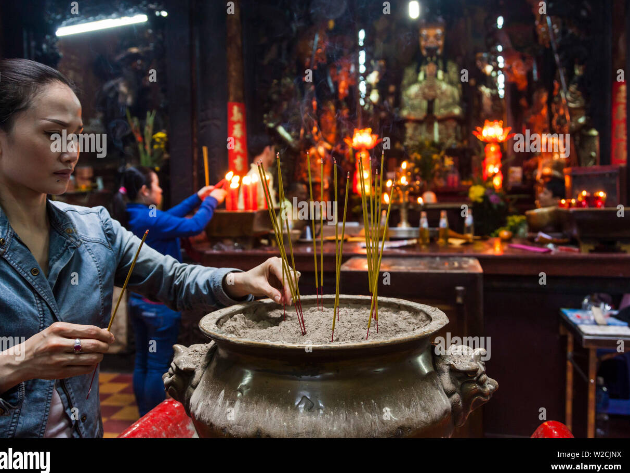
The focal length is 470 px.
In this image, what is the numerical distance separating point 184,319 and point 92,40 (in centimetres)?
246

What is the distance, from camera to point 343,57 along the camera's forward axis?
6091mm

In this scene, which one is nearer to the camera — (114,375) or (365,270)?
(365,270)

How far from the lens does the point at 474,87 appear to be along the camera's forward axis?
7709 mm

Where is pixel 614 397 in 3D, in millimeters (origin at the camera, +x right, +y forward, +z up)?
(2082, 3264, -1116)

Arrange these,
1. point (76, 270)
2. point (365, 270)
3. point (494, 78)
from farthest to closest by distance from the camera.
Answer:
point (494, 78) → point (365, 270) → point (76, 270)

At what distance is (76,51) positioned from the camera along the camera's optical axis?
136 inches

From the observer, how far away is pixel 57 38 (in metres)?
3.07

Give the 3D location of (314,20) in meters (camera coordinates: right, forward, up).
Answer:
(-0.01, 4.65, 2.16)

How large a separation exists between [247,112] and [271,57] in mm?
641

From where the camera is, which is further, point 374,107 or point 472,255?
point 374,107

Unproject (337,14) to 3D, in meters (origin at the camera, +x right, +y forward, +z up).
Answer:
(0.22, 4.55, 2.17)

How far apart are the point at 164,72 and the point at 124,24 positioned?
51 cm

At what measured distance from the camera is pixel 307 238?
161 inches

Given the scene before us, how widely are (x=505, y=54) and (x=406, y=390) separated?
7382 millimetres

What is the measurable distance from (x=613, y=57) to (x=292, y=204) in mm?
3476

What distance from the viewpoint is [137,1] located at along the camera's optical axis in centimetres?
392

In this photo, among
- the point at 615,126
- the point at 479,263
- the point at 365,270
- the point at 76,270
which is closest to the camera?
the point at 76,270

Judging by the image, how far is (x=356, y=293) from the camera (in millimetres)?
2447

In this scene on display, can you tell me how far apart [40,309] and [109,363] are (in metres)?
3.40

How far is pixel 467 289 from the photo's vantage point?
2.29 meters

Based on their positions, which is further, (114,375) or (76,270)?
(114,375)

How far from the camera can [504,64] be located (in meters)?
7.18
